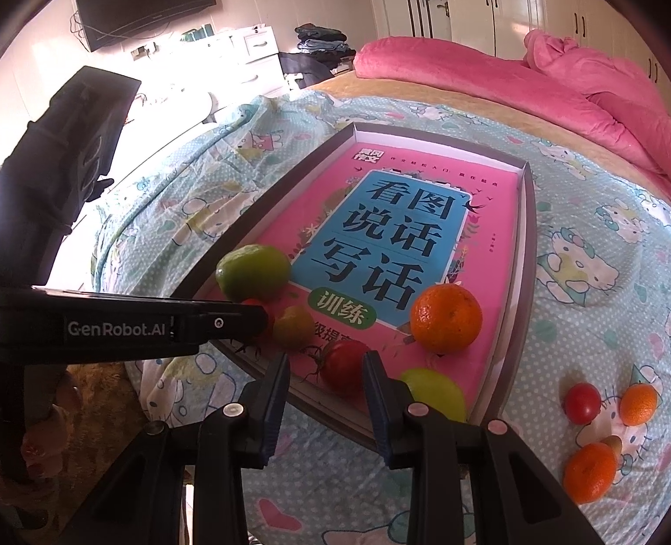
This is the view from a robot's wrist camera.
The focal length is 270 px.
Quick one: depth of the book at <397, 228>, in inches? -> Its depth is about 8.6 in.
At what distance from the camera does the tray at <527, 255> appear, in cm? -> It's about 16.3 cm away.
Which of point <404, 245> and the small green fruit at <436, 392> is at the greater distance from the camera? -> It would be point <404, 245>.
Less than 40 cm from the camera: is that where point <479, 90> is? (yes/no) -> No.
